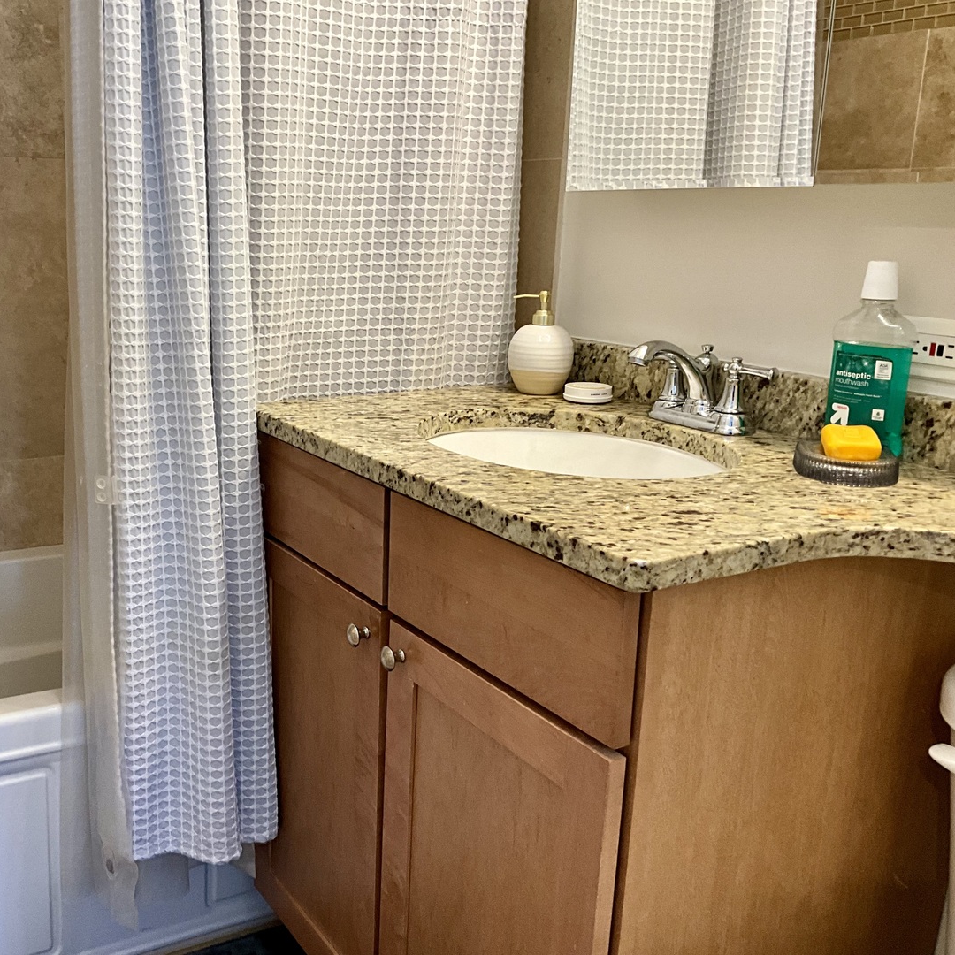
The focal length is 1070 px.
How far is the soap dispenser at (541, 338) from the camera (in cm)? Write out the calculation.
Edge pixels: (543, 290), (542, 394)
Real size ≈ 16.2 cm
Size in pixels = sqrt((543 - 542)^2 + (394 - 290)^2) = 104 px
Distance = focal length * real size / size in pixels = 1070 * 16.2 / 104 = 166.7 cm
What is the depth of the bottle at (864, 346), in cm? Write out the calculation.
Edge pixels: (884, 261), (863, 425)
Real size ≈ 18.8 cm
Size in pixels = sqrt((884 - 863)^2 + (425 - 261)^2) = 165 px
Distance = focal length * real size / size in pixels = 1070 * 18.8 / 165 = 121.9 cm
